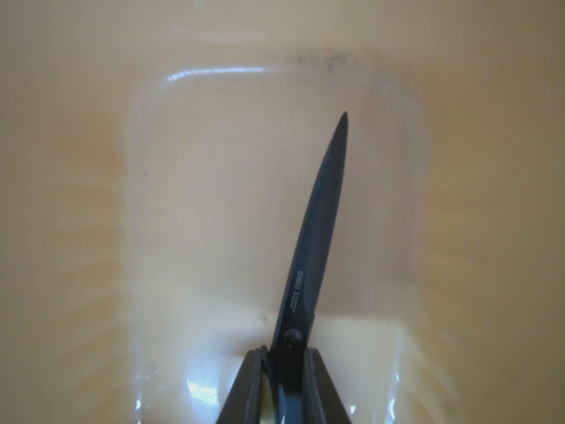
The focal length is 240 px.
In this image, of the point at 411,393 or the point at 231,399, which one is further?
the point at 411,393

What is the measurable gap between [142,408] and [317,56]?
184 mm

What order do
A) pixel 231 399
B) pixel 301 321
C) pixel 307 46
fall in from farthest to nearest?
1. pixel 307 46
2. pixel 301 321
3. pixel 231 399

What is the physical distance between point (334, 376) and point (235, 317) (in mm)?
56

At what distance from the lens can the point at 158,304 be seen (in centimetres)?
12.0

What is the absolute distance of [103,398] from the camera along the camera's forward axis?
11.3cm

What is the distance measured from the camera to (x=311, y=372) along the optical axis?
0.075 m

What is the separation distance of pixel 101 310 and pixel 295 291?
0.097 m

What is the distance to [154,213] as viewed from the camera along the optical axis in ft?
0.383

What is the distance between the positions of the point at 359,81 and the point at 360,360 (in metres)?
0.120

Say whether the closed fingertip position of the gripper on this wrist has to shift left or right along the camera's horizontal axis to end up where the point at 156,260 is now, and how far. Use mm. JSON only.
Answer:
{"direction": "left", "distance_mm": 63}

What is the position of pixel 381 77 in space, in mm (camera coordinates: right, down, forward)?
(43, -54, 105)

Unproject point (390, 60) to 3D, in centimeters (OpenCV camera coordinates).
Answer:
(4.6, -6.0, 10.4)

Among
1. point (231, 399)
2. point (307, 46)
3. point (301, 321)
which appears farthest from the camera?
point (307, 46)

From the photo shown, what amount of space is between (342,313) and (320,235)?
0.155 ft

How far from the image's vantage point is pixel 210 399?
12.0 cm

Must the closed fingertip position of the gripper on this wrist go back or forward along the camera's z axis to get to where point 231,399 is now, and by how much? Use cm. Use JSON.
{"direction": "back", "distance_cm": 3.0}

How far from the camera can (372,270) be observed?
0.110m

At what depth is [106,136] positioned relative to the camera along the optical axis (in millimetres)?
110

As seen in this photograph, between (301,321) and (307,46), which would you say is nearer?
(301,321)

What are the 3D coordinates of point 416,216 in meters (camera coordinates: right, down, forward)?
(0.060, 0.002, 0.107)

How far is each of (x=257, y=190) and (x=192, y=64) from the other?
0.198ft

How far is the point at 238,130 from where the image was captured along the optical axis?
0.363ft

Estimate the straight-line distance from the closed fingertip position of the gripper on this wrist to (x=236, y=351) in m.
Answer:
0.036

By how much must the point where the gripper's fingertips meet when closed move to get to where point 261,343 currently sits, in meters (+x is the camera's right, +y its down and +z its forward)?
(-0.011, 0.007, 0.023)

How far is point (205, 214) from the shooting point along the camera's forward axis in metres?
0.115

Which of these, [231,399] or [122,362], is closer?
[231,399]
